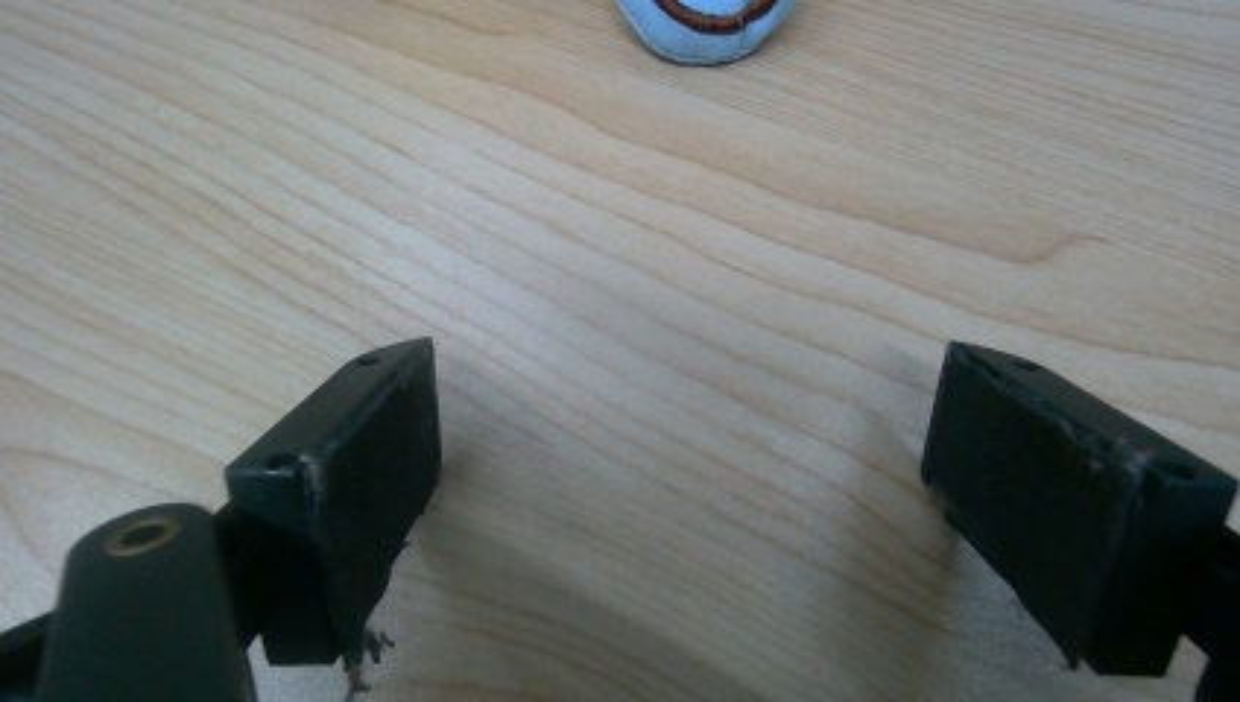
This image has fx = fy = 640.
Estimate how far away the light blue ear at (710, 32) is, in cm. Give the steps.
Real size ≈ 3.1 cm
Edge pixels: (636, 32), (773, 32)
Size in the image = 773 - 636 = 137 px
Distance from the camera = focal length · real size / size in the image = 640 · 3.1 / 137 = 14.5 cm
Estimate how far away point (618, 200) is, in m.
0.129
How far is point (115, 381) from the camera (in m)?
0.110
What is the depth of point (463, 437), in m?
0.105
